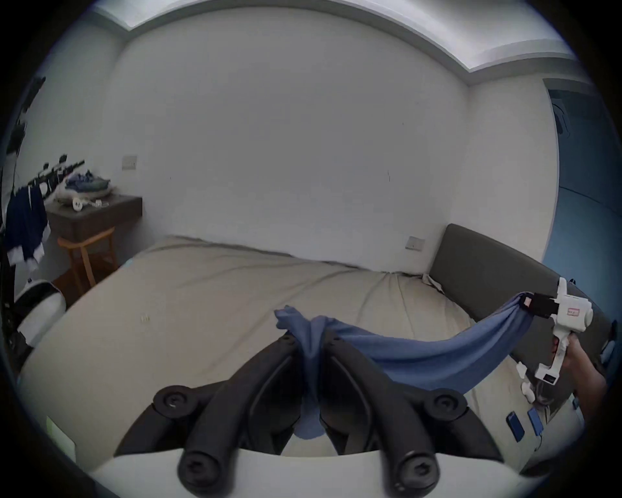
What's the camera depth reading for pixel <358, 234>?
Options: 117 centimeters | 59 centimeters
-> 117 centimeters
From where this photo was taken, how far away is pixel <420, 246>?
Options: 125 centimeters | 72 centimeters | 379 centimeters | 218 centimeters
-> 125 centimeters
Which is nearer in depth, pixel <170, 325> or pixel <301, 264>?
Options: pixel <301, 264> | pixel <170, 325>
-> pixel <170, 325>
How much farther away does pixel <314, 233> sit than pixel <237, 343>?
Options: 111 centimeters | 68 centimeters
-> 68 centimeters
